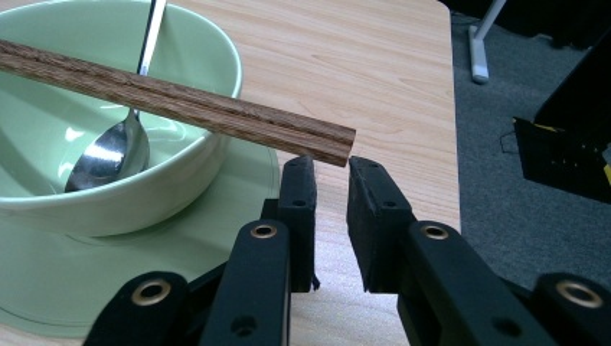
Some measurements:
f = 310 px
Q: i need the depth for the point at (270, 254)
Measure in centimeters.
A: It's roughly 6.3 cm from the lens.
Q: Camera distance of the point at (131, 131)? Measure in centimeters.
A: I'd estimate 15.1 cm.
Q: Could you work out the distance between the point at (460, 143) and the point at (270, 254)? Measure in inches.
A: I get 48.8 in.
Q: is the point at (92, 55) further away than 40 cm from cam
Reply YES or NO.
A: NO
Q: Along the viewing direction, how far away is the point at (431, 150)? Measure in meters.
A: I'd say 0.215 m.
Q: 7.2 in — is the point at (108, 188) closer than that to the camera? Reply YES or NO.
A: YES
